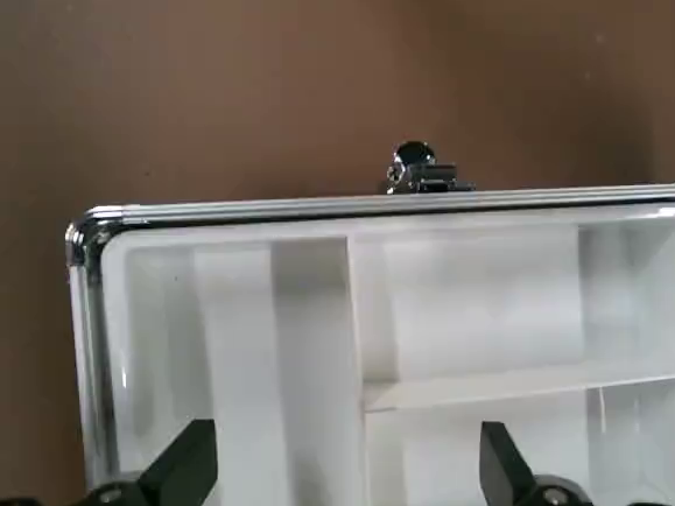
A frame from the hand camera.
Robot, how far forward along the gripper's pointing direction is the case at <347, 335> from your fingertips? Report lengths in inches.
Estimated 1.8 inches.

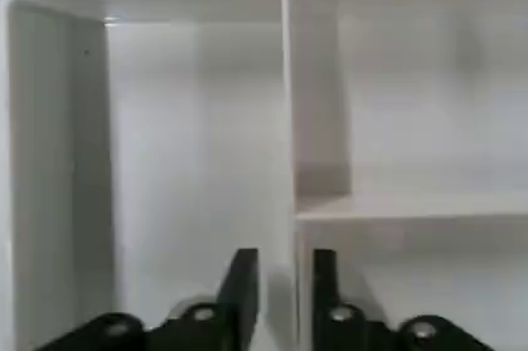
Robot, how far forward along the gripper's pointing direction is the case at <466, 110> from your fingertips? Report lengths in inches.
Estimated 1.2 inches.

